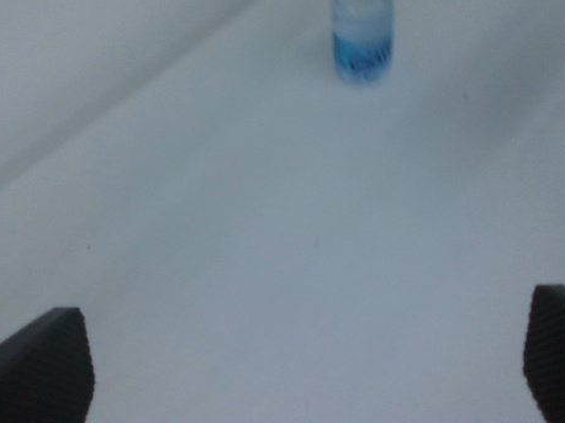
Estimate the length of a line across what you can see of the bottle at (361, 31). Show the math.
Physical size ≈ 5.9 cm
Opposite edges: (333, 31), (391, 31)
Size in pixels = 391 - 333 = 58 px
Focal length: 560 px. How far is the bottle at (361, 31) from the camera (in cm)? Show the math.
Distance = focal length × physical size / size in pixels = 560 × 5.9 / 58 = 57.0 cm
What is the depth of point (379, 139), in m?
0.562
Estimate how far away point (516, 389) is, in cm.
41.7
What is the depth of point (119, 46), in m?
0.679
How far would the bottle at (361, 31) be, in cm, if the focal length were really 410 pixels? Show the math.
Distance = focal length × physical size / size in pixels = 410 × 5.9 / 58 = 41.7 cm
